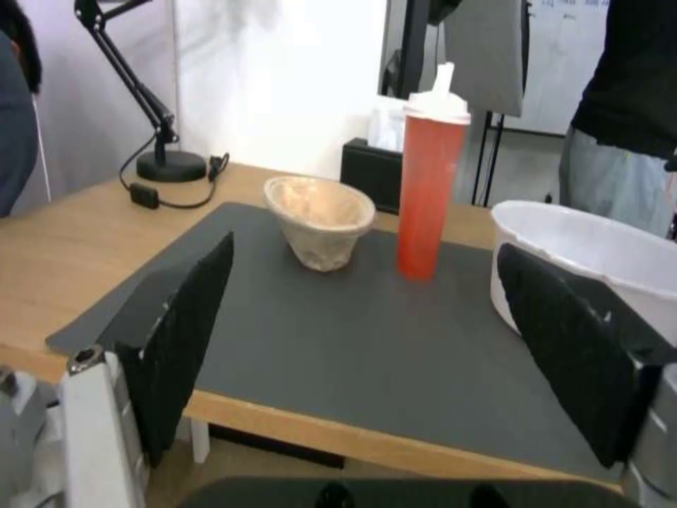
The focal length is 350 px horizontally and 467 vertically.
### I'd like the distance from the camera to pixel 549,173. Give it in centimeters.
From the viewpoint of this photo, pixel 549,173 is 310.4 centimeters away.

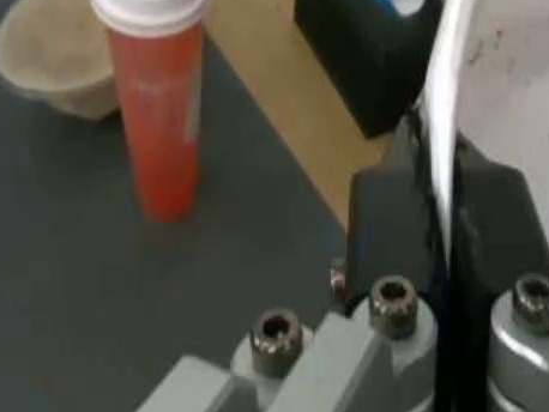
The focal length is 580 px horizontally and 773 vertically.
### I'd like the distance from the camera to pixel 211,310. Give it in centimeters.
From the viewpoint of this photo, pixel 211,310 is 54.8 centimeters away.

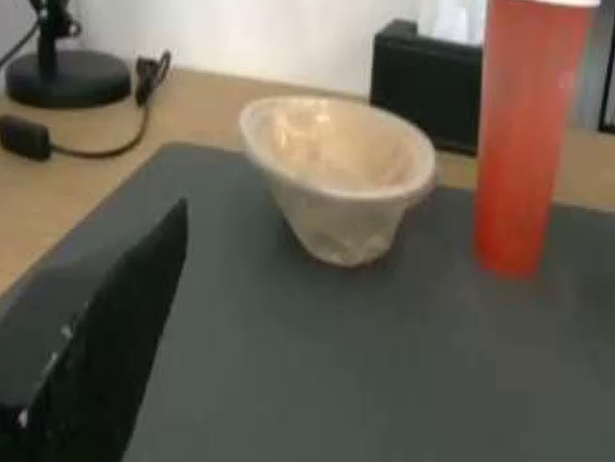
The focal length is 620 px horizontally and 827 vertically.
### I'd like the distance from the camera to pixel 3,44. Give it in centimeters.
From the viewpoint of this photo, pixel 3,44 is 100.3 centimeters away.

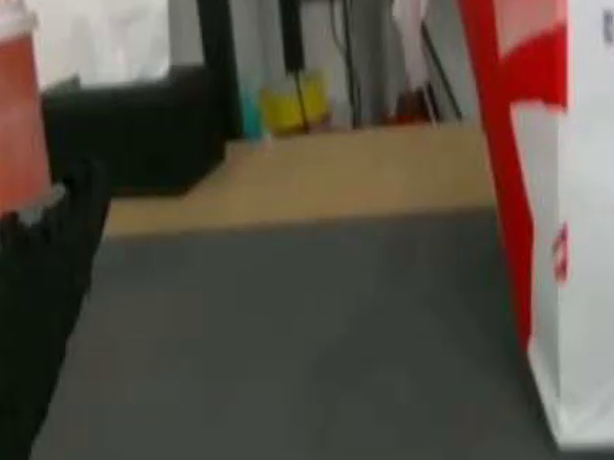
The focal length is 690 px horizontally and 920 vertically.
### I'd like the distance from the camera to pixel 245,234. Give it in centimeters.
From the viewpoint of this photo, pixel 245,234 is 67.5 centimeters away.

